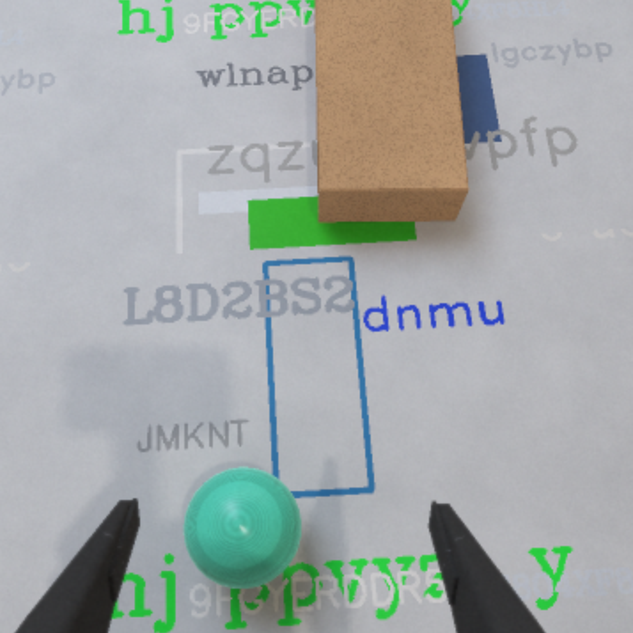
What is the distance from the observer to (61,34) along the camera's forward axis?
13.48 inches

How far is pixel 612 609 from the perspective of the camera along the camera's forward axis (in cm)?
24.9

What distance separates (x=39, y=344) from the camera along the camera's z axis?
11.14 inches

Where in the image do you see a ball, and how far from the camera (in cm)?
(242,527), 21.6 cm

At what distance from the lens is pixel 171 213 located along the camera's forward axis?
0.307 m

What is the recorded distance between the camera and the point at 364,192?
28.3cm

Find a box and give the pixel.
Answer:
(387,85)
